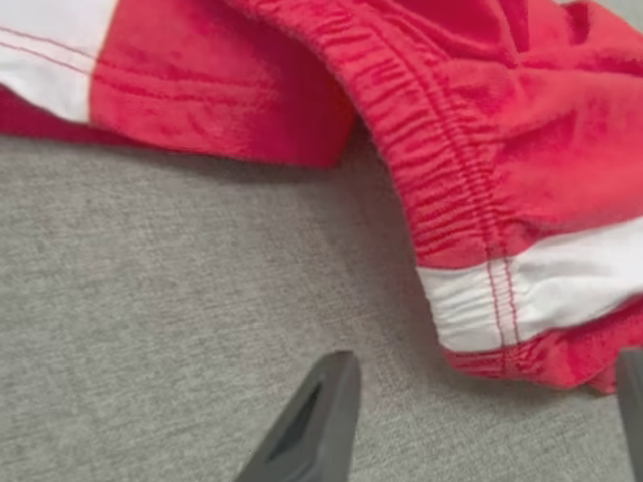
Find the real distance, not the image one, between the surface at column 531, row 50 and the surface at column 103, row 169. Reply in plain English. Straight-line distance, the surface at column 531, row 50 to the surface at column 103, row 169: 4.7 inches.
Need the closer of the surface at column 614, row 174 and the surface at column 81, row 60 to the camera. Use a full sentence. Looking at the surface at column 614, row 174 and the surface at column 81, row 60, what sits nearer the lens is the surface at column 614, row 174.
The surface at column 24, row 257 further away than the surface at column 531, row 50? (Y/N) N.
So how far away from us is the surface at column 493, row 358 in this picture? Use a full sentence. The surface at column 493, row 358 has a depth from the camera of 5.4 inches.
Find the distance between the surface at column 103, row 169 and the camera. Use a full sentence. Along the camera's viewing axis, the surface at column 103, row 169 is 6.9 inches out.
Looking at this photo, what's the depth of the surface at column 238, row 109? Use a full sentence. By my estimate, the surface at column 238, row 109 is 6.8 inches from the camera.
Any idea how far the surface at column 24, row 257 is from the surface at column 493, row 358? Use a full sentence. The distance from the surface at column 24, row 257 to the surface at column 493, row 358 is 4.0 inches.
